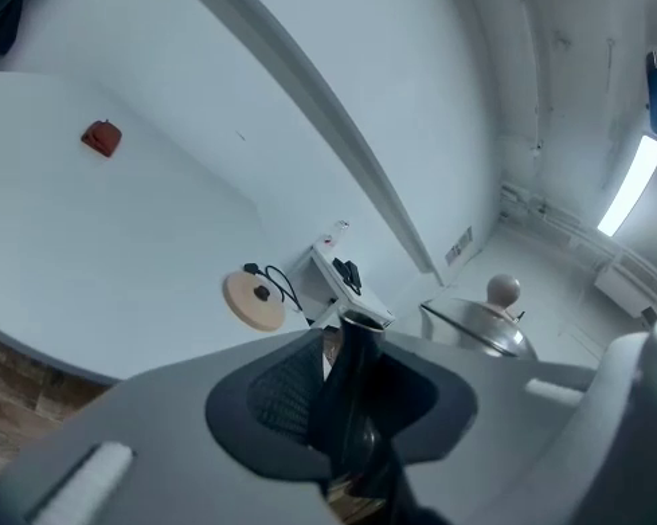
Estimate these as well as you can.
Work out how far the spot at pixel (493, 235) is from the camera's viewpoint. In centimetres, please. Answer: Around 272.1 cm
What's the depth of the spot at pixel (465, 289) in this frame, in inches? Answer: Around 108.8 in
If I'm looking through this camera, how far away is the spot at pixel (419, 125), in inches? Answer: Around 42.7 in
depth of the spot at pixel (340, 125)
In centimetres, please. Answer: Around 101.9 cm
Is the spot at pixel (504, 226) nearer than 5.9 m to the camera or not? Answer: Yes
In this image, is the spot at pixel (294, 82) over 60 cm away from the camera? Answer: Yes
